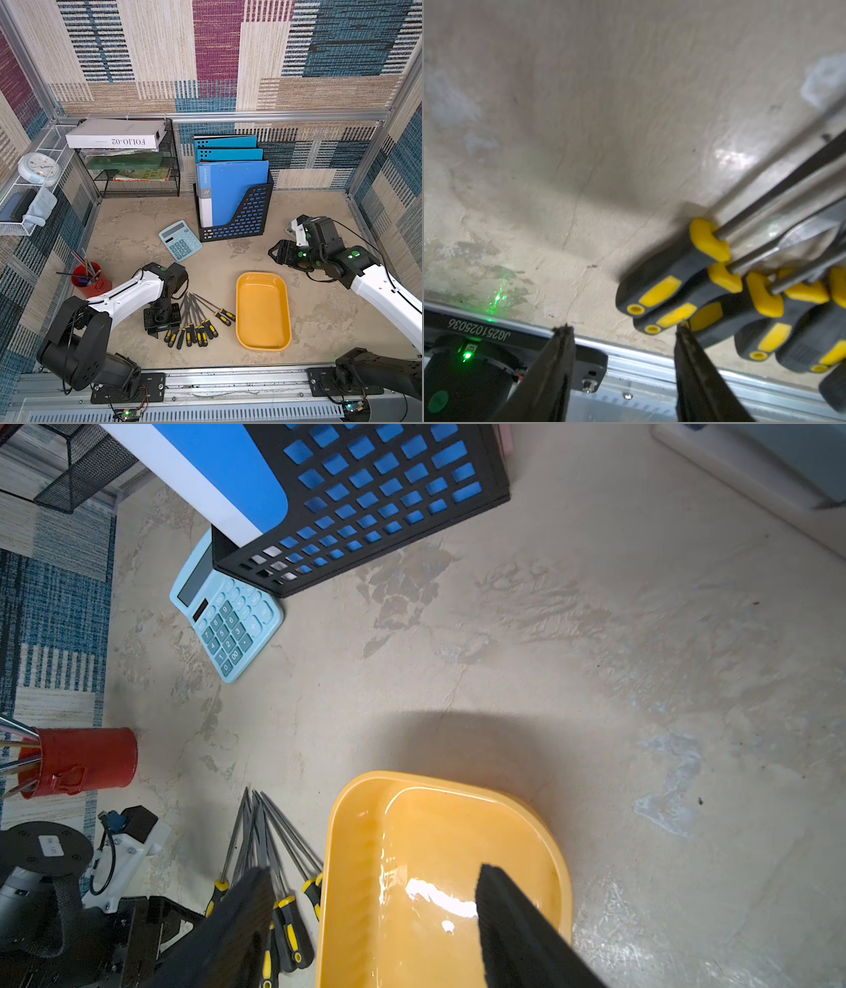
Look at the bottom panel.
[request] Compute the depth of the storage box at column 444, row 831 in camera coordinates. Tell me briefly.
[reply] Roughly 28.2 cm.
[request] With respect to the gripper, is the storage box at column 444, row 831 located on the left or on the right? Tell me briefly.
[reply] Right, judging by the image.
